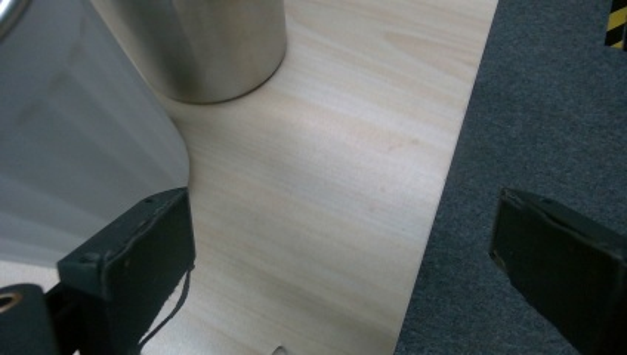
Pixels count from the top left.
Compared with the spot at pixel 621,116, is the mug seen at 73,139 closer to the camera? Answer yes or no.
yes
Along the viewing direction, how far away is the spot at pixel 589,126? Tell me briefly.
0.880 m.
From the camera, how far is the spot at pixel 470,170? Tell me briefly.
0.838 m, roughly.
how far is it the mug seen at 73,139 to the spot at pixel 565,268
Tell me briefly.
Looks like 0.123 m.
How far does the spot at pixel 232,197 lie from the point of view of this shot? Tell me briefly.
Estimated at 0.154 m.
Need depth of the spot at pixel 509,166 from the camera. Tell me briefly.
Roughly 0.838 m from the viewpoint.
